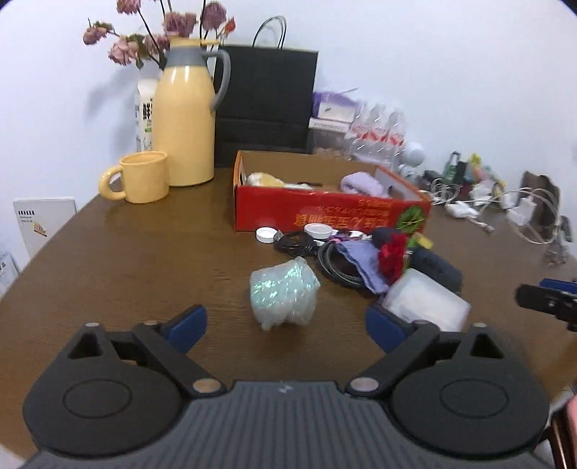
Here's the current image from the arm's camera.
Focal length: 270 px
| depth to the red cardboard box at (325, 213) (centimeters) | 38.8 |
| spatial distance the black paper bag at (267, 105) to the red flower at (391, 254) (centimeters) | 50.1 |
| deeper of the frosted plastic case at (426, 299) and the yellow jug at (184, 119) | yellow jug |
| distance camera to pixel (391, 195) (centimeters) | 53.4 |
